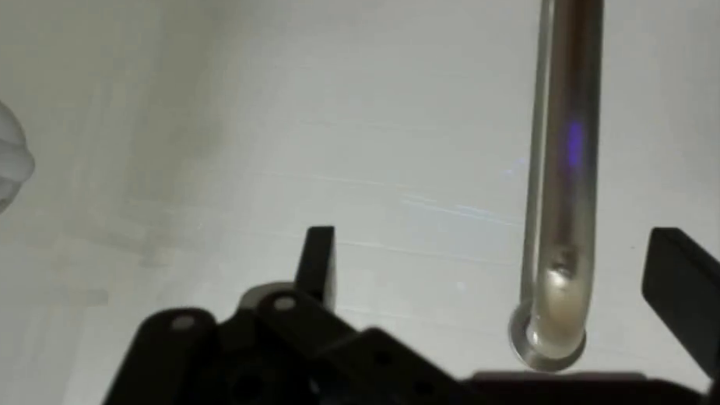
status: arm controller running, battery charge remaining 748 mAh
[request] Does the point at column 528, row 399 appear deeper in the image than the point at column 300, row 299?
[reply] No
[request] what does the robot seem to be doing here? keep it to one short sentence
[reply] it looks like it's lining up its gripper to grab the shiny metal bar.
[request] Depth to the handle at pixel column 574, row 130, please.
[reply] 7.8 inches
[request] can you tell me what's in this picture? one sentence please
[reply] a robot gripper with dark jaws is in front of a pale, lightly scuffed surface, with a shiny metal bar that bends in to meet it and part of a rounded white object at the left edge.
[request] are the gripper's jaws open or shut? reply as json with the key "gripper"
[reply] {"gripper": "open"}
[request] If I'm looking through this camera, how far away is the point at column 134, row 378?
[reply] 3.8 inches
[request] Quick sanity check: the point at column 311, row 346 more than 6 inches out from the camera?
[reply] No
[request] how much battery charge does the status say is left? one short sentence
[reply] the status says 748 mAh of charge is left.
